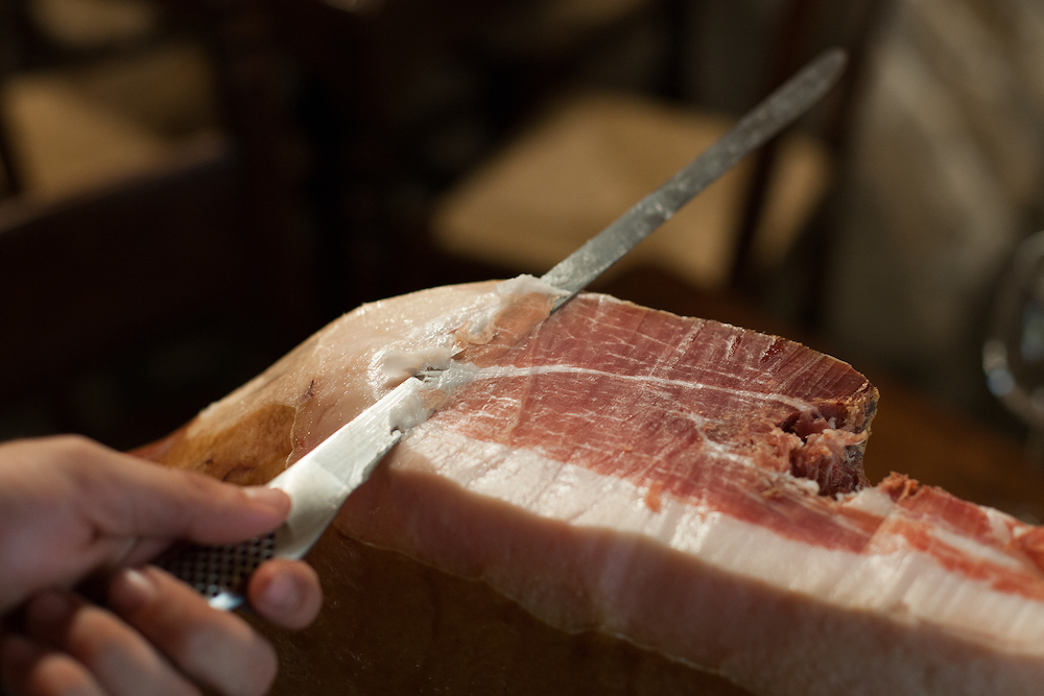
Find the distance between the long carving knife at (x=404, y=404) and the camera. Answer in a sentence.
Along the camera's viewing axis, the long carving knife at (x=404, y=404) is 395 millimeters out.
